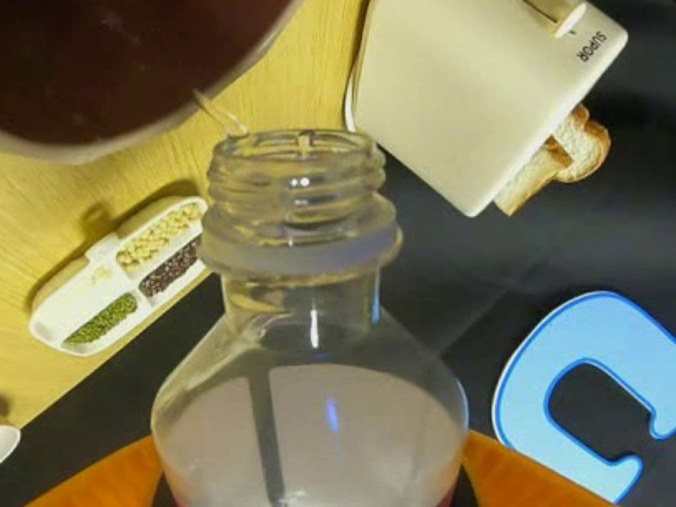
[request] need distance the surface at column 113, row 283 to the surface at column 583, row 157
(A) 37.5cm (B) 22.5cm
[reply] (A) 37.5cm
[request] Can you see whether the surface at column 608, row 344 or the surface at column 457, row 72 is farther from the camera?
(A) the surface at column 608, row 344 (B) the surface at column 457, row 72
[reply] (A) the surface at column 608, row 344
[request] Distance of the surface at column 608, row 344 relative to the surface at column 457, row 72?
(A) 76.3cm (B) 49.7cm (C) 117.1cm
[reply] (B) 49.7cm
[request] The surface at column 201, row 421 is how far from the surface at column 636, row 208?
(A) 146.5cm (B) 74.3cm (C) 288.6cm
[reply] (B) 74.3cm
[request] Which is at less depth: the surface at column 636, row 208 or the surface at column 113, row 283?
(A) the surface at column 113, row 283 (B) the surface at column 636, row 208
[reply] (A) the surface at column 113, row 283
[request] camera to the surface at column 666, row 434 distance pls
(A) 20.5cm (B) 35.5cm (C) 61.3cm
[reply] (C) 61.3cm
